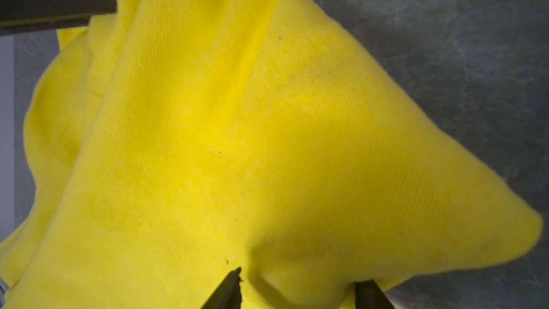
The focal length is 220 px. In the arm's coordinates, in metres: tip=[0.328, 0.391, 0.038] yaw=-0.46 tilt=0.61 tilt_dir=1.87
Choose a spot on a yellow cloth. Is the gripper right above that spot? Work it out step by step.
Yellow cloth: pixel (226, 141)
Going straight down, the gripper lands at: (295, 286)
Gap right in the image ≈ -0.033 m
Gap up in the image ≈ 0.060 m
Image right, in the arm's axes = (cos(yaw), sin(yaw)) = (cos(-0.46), sin(-0.46)) = (0.896, -0.444)
Image up, in the arm's axes = (-sin(yaw), cos(yaw)) = (0.444, 0.896)
Move = gap right * image right + gap up * image up = -0.033 * (0.896, -0.444) + 0.060 * (0.444, 0.896) = (-0.003, 0.068) m
Target = tip + move = (0.328, 0.391) + (-0.003, 0.068) = (0.325, 0.459) m
Length of the move = sqrt((-0.003)^2 + 0.068^2) = 0.068 m
Lined up (within 0.02 m)? 0.068 >= 0.02, so no
